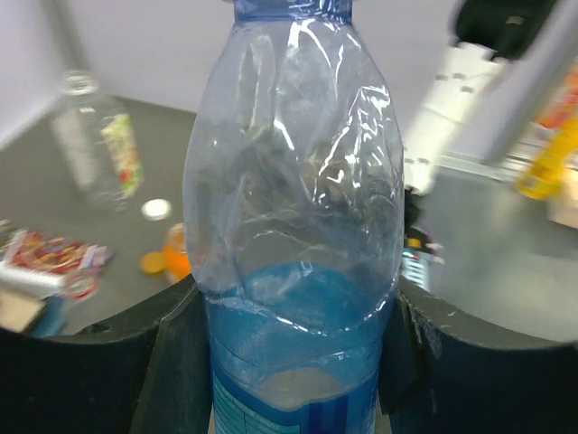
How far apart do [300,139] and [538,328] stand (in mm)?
638

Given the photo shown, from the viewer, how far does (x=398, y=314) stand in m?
0.09

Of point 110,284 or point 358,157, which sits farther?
point 110,284

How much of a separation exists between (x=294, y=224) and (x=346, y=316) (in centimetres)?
2.6

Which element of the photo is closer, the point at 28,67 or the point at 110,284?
the point at 110,284

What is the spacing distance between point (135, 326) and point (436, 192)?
2.464 ft

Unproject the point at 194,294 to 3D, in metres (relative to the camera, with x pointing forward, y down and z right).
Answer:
(0.096, 0.021, -0.027)

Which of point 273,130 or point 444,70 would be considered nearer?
point 273,130

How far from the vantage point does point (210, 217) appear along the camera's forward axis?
3.52 inches

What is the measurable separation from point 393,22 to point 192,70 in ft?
1.45

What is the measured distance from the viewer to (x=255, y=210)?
0.08 metres

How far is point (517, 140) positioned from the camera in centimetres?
75.3

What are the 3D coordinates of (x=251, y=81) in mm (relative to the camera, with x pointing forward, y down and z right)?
(82, -32, -10)

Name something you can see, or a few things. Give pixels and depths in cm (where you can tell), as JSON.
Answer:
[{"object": "clear bottle", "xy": [298, 227]}, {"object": "white cap", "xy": [155, 208], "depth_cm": 61.9}]

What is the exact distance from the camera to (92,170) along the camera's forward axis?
54.9 centimetres

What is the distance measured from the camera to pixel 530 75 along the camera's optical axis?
2.177 feet

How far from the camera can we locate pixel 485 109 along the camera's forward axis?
73.0 centimetres

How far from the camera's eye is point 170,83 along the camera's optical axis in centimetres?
83.4
